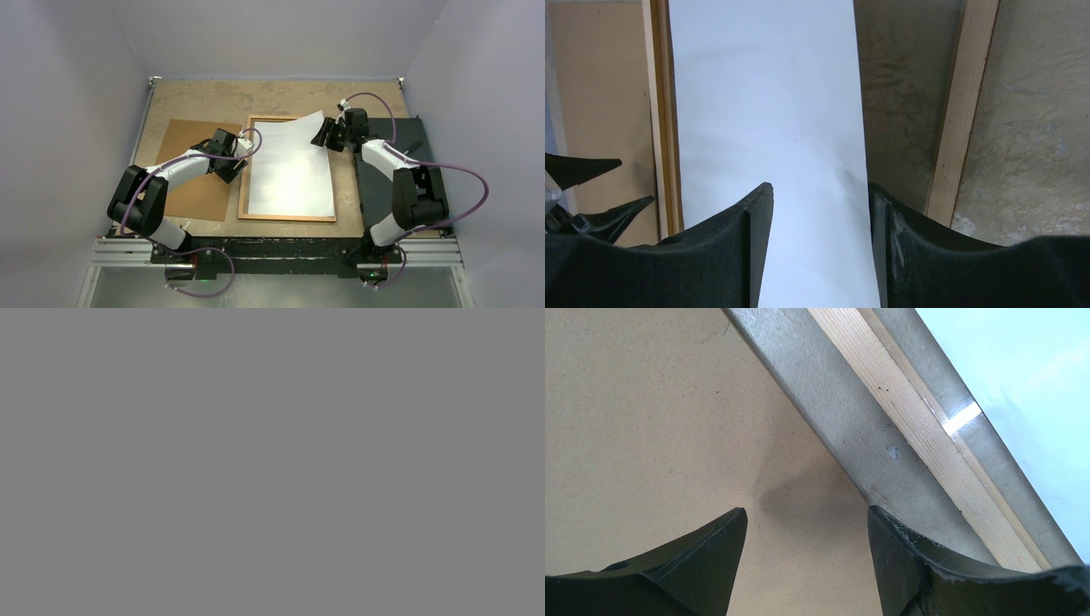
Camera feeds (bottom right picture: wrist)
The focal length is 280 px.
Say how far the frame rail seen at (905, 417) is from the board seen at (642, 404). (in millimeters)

The actual distance between the frame rail seen at (905, 417) and the board seen at (642, 404) is close to 137 millimeters.

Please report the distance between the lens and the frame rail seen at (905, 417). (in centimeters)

From the lens, the frame rail seen at (905, 417) is about 11.3 centimeters away.

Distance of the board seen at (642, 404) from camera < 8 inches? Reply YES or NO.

YES

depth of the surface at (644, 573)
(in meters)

The distance from the camera to the surface at (644, 573) is 0.062 meters.

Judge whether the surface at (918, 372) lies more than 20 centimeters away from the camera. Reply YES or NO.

NO

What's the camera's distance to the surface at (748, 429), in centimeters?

The surface at (748, 429) appears at a camera distance of 14.4 centimeters.

